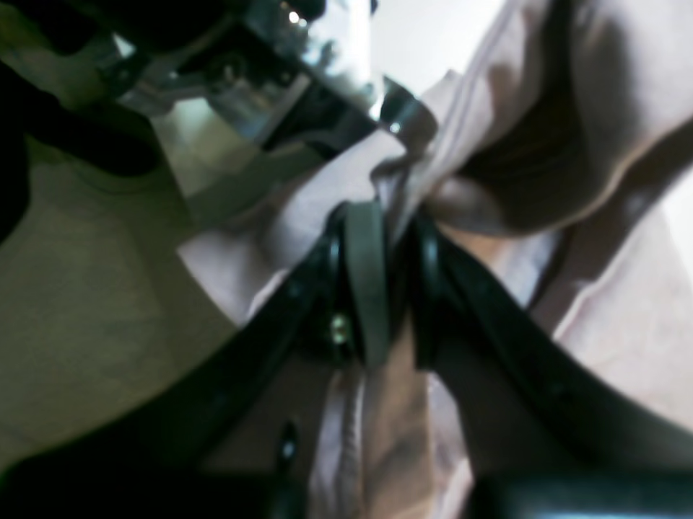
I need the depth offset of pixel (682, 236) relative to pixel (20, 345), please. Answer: Roughly -34 inches.
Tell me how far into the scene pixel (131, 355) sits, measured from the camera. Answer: Somewhere near 39 inches.
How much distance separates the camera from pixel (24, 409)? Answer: Estimated at 41 inches.
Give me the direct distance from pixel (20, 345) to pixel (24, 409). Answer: Estimated: 6 inches.
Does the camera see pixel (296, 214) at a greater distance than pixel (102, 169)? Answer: No
